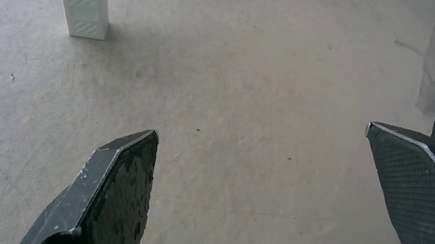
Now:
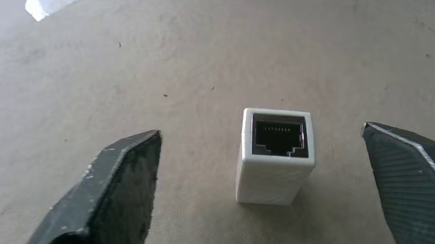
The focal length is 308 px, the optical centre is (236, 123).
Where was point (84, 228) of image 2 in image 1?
on the gripper
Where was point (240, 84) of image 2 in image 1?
out of view
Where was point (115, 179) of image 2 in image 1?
on the gripper
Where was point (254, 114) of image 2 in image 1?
out of view
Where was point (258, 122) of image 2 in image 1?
out of view
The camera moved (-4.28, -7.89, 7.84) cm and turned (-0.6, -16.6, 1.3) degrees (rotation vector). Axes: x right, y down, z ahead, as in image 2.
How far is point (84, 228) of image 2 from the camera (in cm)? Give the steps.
Same point in image 1: it moves with the camera, so can't triangulate
Depth: about 5.5 cm
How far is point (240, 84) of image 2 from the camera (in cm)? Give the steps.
Same point in image 1: out of view, so can't triangulate
Depth: about 14.0 cm
